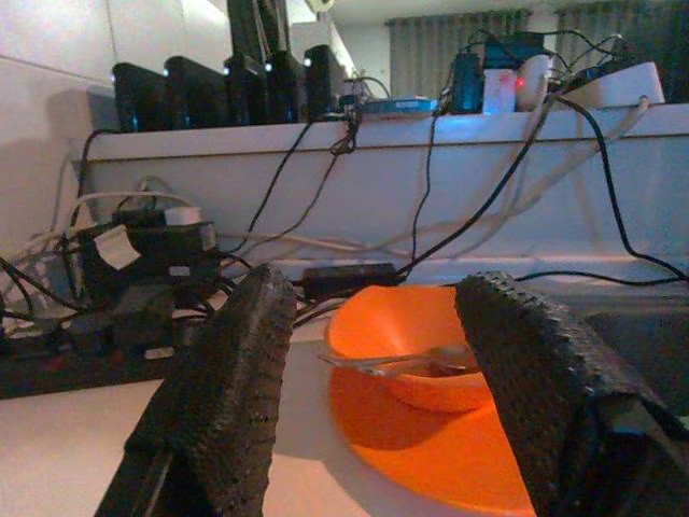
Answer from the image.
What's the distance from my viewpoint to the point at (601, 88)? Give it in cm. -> 53.5
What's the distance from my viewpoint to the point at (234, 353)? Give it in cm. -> 7.0
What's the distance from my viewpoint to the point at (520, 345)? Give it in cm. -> 7.7
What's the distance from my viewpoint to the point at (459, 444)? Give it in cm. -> 29.9
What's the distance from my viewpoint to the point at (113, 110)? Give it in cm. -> 76.9
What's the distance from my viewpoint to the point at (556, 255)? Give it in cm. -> 62.2
